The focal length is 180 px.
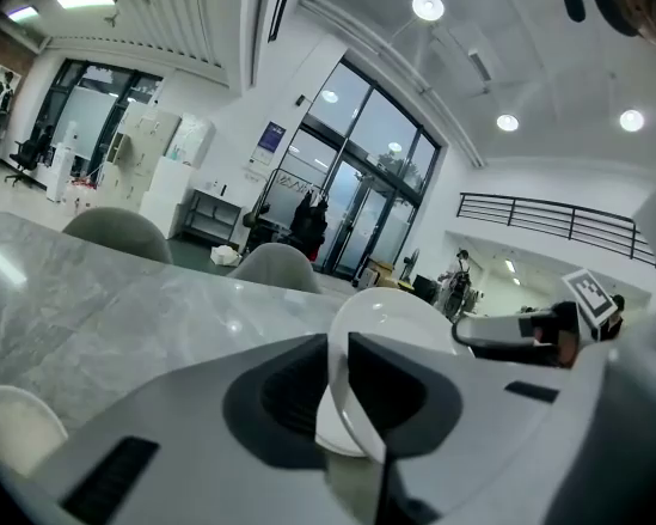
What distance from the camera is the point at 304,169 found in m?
3.041

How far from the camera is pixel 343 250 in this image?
12.842 feet

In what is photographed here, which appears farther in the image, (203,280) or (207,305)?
(203,280)

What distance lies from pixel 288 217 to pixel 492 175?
19.170ft

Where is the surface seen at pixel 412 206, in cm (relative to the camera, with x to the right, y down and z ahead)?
(227.9, -149.0, 439.0)

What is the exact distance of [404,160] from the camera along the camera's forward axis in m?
3.883

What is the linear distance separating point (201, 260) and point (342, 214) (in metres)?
2.709

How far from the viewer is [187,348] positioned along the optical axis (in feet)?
0.586

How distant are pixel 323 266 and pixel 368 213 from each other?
157.1cm

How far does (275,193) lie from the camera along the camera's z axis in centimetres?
285.4

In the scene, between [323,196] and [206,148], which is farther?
[323,196]

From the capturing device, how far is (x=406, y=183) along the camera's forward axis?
4037mm

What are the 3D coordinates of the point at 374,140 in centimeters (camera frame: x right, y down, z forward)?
(102.7, -270.8, 340.9)

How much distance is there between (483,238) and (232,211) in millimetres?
5594

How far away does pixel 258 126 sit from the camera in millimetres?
2269

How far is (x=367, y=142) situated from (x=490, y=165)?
163.87 inches

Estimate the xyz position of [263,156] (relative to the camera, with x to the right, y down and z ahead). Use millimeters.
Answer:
(-1031, -1653, 2469)

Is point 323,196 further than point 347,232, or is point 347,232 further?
point 347,232

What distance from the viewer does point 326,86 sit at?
2.596 m

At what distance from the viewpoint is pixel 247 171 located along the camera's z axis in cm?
245.5

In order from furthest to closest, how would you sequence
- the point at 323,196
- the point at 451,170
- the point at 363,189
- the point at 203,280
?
the point at 451,170
the point at 363,189
the point at 323,196
the point at 203,280

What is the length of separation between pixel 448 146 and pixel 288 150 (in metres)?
4.447

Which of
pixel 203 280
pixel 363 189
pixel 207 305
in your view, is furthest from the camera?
pixel 363 189
